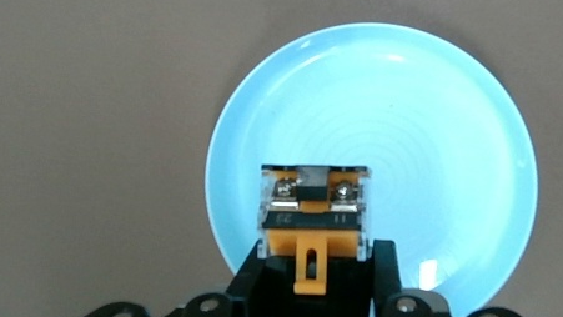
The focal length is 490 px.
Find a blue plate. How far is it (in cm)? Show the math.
Position in the image: (390, 99)
Endpoints: (216, 126), (536, 195)
Apparent size = sqrt((536 - 216)**2 + (195 - 126)**2) = 327 px
Actual size ~ 18.1 cm
Distance = focal length * actual size / apparent size = 490 * 18.1 / 327 = 27.1 cm
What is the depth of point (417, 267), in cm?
28.6
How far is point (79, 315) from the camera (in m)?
0.305
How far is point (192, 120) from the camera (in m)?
0.289
